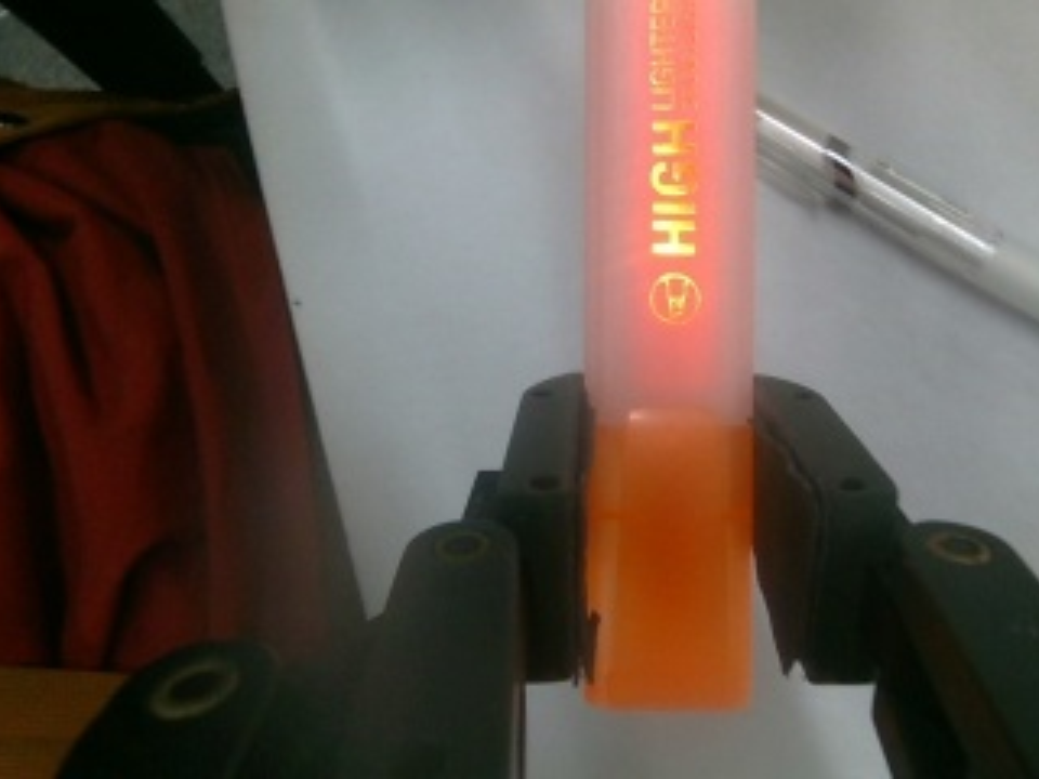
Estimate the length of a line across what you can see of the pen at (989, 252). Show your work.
Physical size ≈ 1.2 cm
Edges: (971, 285), (1000, 234)
Apparent size = √((1000 - 971)² + (285 - 234)²) = 59 px
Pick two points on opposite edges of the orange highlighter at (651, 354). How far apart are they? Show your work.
Physical size ≈ 1.9 cm
Edges: (588, 354), (750, 355)
Apparent size = √((750 - 588)² + (355 - 354)²) = 162 px
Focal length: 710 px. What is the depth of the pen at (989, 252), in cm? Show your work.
Distance = focal length · physical size / apparent size = 710 · 1.2 / 59 = 14.4 cm
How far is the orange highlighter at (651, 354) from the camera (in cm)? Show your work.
Distance = focal length · physical size / apparent size = 710 · 1.9 / 162 = 8.3 cm
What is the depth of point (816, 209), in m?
0.17
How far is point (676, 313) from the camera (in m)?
0.08
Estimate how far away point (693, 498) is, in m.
0.08
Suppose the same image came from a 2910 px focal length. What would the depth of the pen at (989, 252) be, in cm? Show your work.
Distance = focal length · physical size / apparent size = 2910 · 1.2 / 59 = 59.2 cm
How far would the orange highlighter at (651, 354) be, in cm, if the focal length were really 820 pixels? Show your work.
Distance = focal length · physical size / apparent size = 820 · 1.9 / 162 = 9.6 cm
